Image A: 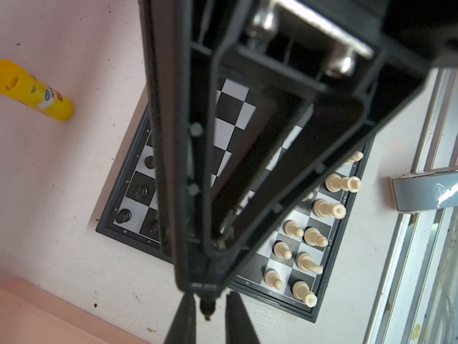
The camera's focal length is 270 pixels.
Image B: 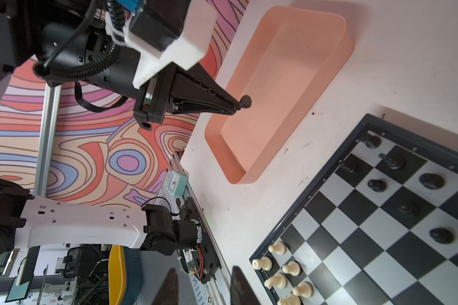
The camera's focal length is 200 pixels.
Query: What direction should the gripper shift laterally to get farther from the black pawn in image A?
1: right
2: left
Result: 1
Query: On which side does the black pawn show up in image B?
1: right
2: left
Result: 1
